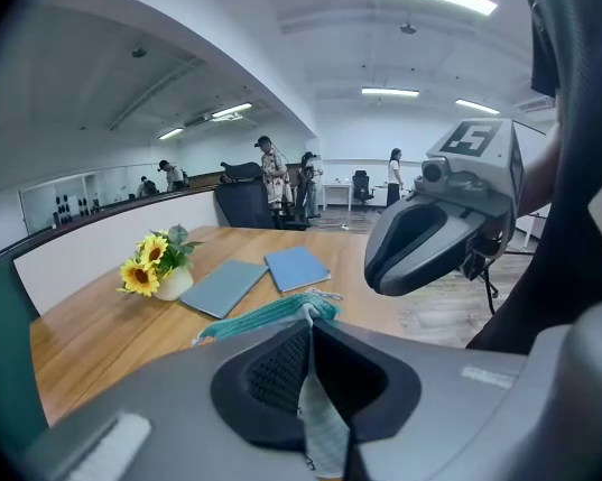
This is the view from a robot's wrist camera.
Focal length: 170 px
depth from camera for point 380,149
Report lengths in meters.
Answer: Seen from the camera, point 380,149 lies at a depth of 3.72 m.
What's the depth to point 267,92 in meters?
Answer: Judging by eye, point 267,92 is 1.69 m from the camera.
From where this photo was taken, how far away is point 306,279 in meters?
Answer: The camera sees point 306,279 at a depth of 0.45 m.
